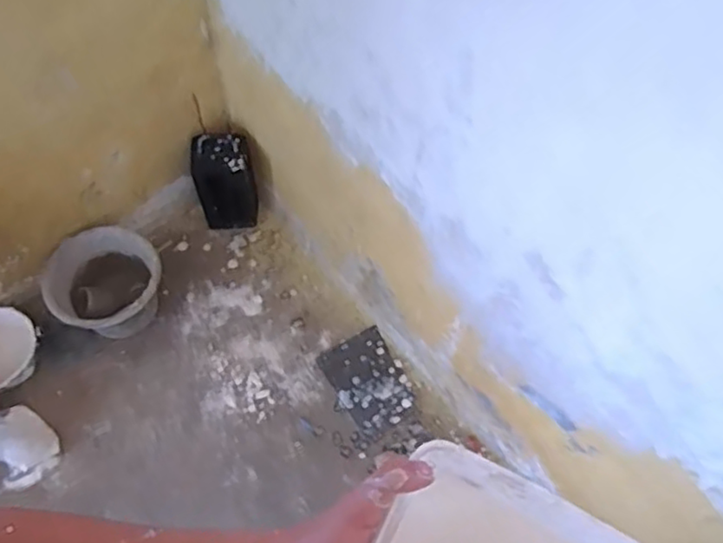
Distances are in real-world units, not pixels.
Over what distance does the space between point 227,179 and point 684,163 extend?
1.088 metres

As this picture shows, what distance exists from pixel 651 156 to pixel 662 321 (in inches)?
8.34

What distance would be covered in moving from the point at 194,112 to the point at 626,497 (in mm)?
1193

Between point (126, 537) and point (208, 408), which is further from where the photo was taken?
point (208, 408)

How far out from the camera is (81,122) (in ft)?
4.407

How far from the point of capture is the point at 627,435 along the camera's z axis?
3.224ft

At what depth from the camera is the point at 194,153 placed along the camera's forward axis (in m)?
1.572

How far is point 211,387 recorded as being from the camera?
151.3 centimetres

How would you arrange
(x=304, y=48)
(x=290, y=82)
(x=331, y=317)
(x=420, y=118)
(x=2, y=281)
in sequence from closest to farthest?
(x=420, y=118) → (x=304, y=48) → (x=290, y=82) → (x=2, y=281) → (x=331, y=317)

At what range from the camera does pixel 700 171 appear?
661 mm

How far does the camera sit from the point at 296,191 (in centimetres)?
159.2

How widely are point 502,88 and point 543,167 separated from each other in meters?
0.113

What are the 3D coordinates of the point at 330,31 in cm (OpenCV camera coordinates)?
(-4.9, -37.9, 102.9)

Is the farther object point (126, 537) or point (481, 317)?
point (481, 317)

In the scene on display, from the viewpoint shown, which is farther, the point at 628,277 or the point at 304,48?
the point at 304,48

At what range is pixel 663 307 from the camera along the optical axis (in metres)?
0.777

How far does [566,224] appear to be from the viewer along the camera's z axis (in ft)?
2.733

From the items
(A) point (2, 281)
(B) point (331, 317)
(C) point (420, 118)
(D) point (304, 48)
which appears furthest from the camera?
(B) point (331, 317)

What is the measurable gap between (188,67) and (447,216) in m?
0.737

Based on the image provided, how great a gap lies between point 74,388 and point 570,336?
110.3 cm

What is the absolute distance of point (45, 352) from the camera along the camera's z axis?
5.028ft

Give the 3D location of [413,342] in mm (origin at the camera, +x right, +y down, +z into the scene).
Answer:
(118, 162, 1488)

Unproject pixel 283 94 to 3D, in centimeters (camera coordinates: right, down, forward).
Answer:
(-16.0, -36.1, 132.9)
